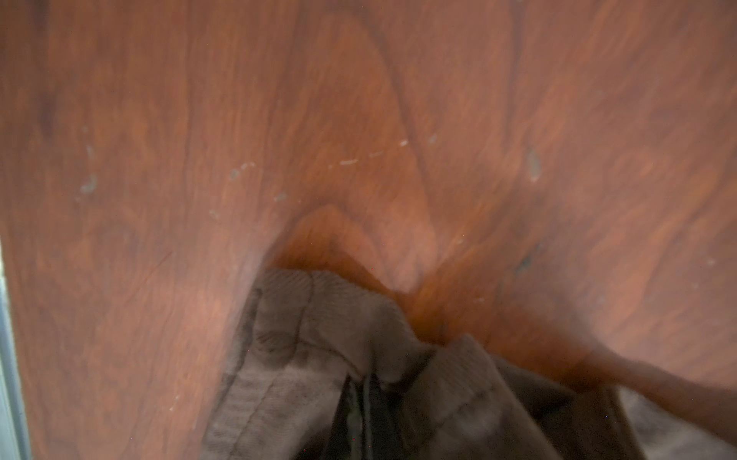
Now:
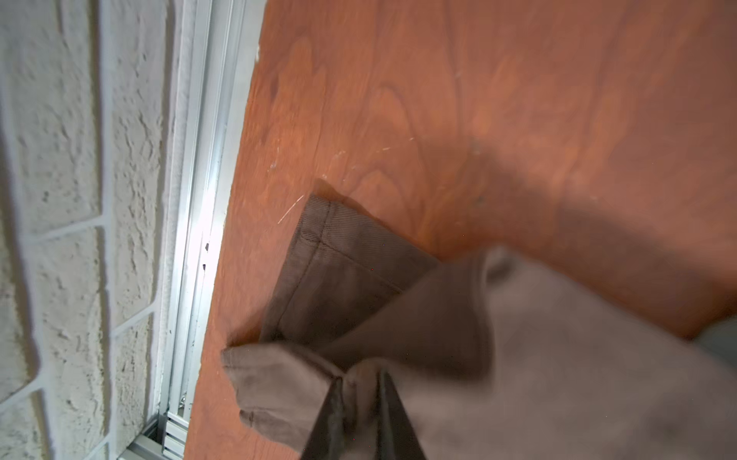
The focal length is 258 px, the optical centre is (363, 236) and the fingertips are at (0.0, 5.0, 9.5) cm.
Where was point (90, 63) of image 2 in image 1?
out of view
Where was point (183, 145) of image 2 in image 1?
out of view
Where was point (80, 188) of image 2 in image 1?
out of view
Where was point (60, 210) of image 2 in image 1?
out of view
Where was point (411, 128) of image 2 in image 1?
[403, 118]
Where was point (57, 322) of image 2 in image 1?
out of view
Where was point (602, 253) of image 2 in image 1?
[695, 340]
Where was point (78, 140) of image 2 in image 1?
out of view
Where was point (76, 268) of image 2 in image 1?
out of view
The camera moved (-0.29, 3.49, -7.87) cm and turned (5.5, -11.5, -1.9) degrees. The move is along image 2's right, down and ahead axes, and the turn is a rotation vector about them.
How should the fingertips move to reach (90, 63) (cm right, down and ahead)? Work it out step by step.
Match in image 1: out of view, so can't triangulate
Depth by eye ≈ 14.4 cm
Right of the camera ≈ -15.3 cm
Down from the camera ≈ -9.1 cm
From the fingertips = (right, down, depth) - fingertips = (-15.3, -9.1, 14.4) - (0.0, 5.0, 9.5) = (-15.3, -14.1, 4.9) cm
Between the fingers? no
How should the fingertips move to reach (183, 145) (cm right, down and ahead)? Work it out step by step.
Match in image 1: out of view, so can't triangulate
Depth by eye ≈ 21.5 cm
Right of the camera ≈ -15.0 cm
Down from the camera ≈ -7.1 cm
From the fingertips = (right, down, depth) - fingertips = (-15.0, -7.1, 21.5) - (0.0, 5.0, 9.5) = (-15.0, -12.1, 12.0) cm
Between the fingers? no
